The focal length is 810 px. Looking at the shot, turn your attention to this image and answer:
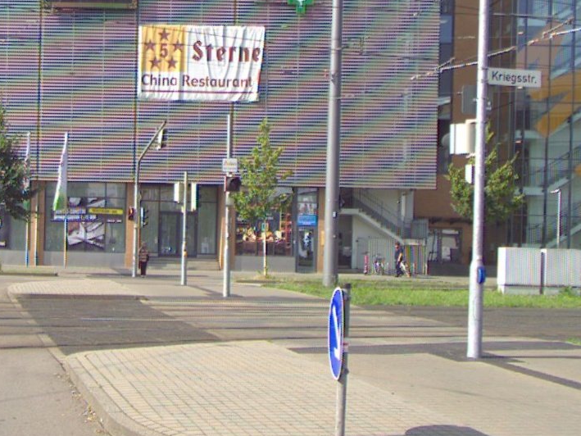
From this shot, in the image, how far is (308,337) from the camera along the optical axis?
11493 millimetres

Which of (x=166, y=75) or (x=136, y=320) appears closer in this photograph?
(x=136, y=320)

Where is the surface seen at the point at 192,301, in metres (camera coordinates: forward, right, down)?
(17.51, -2.12, 1.73)

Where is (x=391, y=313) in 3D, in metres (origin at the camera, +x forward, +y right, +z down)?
(16.43, 1.85, 1.78)

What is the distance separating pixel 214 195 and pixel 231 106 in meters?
5.23

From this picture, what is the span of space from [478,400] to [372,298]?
13050 millimetres

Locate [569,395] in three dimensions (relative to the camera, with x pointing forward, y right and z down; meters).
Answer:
(8.20, 2.49, 1.58)

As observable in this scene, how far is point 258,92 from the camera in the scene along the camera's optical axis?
45.5 m

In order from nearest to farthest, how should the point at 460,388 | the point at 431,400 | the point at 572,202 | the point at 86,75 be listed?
the point at 431,400
the point at 460,388
the point at 86,75
the point at 572,202

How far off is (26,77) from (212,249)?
14303mm

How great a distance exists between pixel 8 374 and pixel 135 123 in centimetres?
3762

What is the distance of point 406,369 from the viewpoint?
8846mm

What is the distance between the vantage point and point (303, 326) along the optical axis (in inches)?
517

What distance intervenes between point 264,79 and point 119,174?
944cm

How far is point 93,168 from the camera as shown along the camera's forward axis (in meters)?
43.5

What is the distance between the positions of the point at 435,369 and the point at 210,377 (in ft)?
9.02

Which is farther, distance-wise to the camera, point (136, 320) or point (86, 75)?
point (86, 75)

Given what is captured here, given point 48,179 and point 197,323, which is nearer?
point 197,323

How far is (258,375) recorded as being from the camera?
7482 mm

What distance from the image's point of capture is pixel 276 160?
4553 centimetres

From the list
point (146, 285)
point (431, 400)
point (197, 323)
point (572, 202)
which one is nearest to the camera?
point (431, 400)

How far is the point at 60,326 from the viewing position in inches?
448

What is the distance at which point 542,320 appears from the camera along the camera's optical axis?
16.3 m
